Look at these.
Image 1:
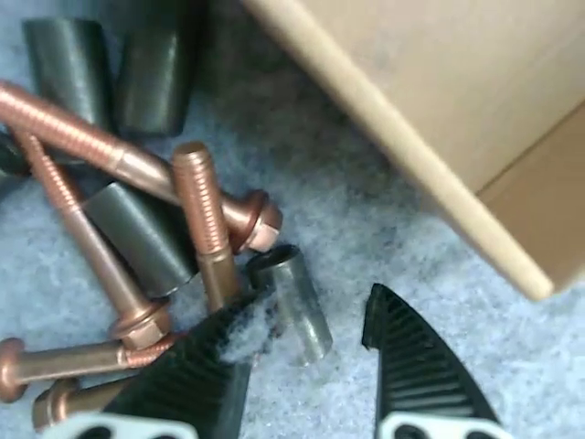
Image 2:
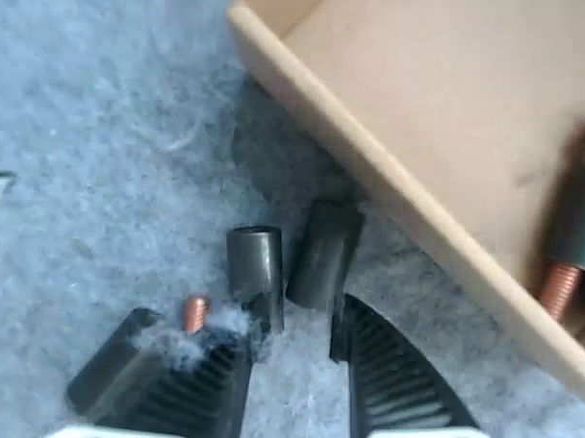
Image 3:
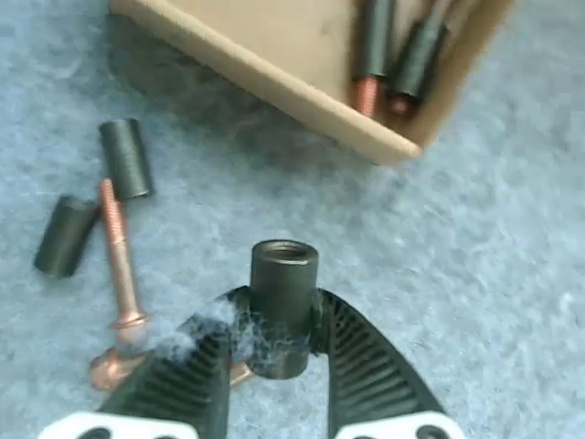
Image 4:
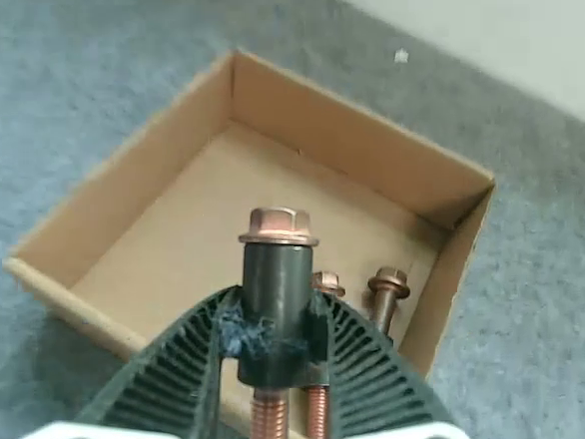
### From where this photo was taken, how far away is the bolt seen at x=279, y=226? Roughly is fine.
4 in.

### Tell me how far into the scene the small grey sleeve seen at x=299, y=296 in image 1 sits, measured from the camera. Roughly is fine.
5 in.

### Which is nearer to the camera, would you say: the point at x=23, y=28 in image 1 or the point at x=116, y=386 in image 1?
The point at x=23, y=28 in image 1.

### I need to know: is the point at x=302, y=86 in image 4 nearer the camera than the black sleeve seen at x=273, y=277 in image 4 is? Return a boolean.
False

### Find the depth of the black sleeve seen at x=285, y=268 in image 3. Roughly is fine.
4 in.

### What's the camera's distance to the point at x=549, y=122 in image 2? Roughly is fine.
6 in.

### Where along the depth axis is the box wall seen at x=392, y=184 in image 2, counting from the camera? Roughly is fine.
4 in.

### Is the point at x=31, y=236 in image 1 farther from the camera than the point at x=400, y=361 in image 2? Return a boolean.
True

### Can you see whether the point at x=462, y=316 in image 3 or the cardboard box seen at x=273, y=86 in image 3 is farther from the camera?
The point at x=462, y=316 in image 3.

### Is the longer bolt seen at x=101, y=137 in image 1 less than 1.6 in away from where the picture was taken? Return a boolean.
False

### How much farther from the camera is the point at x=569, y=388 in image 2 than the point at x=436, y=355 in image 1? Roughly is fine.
2 in.

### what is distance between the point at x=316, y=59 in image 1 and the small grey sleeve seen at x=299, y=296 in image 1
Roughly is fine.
3 in.

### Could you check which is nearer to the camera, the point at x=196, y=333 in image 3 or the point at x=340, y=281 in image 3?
The point at x=196, y=333 in image 3.

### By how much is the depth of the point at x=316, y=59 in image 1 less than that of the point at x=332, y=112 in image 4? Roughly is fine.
7 in.

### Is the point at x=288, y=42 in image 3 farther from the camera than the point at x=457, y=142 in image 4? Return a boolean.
False

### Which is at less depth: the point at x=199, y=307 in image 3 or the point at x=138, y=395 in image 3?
The point at x=138, y=395 in image 3.

